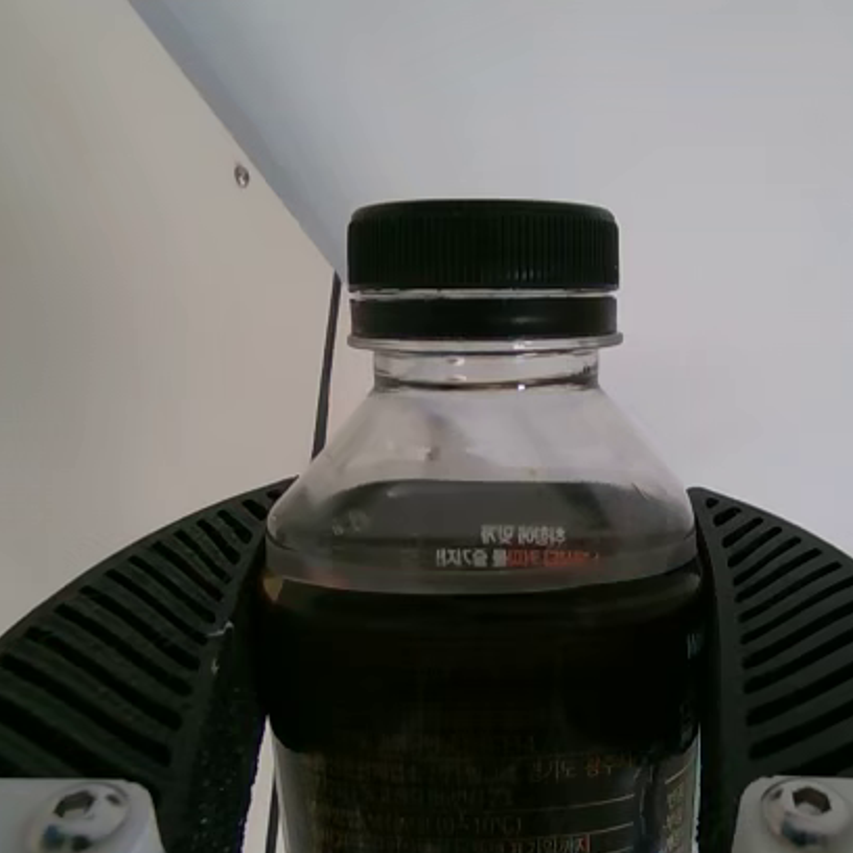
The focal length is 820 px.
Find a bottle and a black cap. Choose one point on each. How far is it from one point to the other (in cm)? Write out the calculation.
Bottle: at (479, 630), depth ~ 9.1 cm
Black cap: at (521, 247), depth ~ 10.0 cm
Difference across the image ~ 4.5 cm
Depth difference = 10.0 - 9.1 = 0.9 cm
Total distance = sqrt(difference across the image**2 + depth difference**2) = sqrt(4.5**2 + 0.9**2) = 4.6 cm
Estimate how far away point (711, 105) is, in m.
0.53
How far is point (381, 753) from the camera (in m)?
0.10
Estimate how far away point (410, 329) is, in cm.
10.2
